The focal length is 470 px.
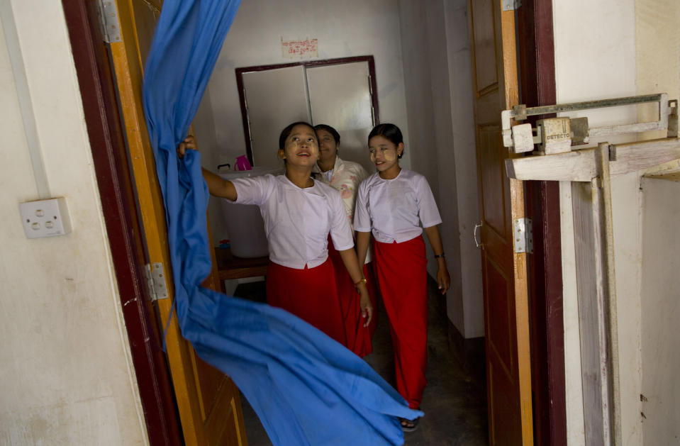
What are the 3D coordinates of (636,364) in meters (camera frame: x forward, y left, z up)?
(1.45, -0.92, -0.44)

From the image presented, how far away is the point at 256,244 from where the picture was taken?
108 inches

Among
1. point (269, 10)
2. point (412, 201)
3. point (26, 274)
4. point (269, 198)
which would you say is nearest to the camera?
point (26, 274)

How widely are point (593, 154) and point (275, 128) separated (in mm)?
3424

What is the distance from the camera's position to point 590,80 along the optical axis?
4.33 feet

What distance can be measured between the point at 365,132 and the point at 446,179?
63.4 inches

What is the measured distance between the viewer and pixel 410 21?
3.58 metres

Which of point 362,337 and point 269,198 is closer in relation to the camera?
point 269,198

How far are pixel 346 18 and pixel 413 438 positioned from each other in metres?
3.45

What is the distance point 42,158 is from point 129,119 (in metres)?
0.23

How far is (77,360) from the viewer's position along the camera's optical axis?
131cm

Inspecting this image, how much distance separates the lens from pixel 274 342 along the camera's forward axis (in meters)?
1.32

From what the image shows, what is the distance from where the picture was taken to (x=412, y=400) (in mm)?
2367

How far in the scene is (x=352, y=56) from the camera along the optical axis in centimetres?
421

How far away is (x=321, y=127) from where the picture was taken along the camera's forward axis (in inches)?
117

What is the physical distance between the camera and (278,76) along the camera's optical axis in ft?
13.7

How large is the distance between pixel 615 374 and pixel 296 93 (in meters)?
3.58

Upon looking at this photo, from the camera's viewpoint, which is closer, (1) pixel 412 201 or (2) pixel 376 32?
(1) pixel 412 201

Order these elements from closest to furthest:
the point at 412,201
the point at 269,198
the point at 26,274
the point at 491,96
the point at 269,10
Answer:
the point at 26,274
the point at 491,96
the point at 269,198
the point at 412,201
the point at 269,10

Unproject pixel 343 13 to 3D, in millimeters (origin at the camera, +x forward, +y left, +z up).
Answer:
(4164, -31, 1857)

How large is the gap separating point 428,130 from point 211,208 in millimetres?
1983

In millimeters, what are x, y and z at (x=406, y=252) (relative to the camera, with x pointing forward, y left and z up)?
(2355, -335, -150)

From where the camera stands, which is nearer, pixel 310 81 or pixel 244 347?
pixel 244 347
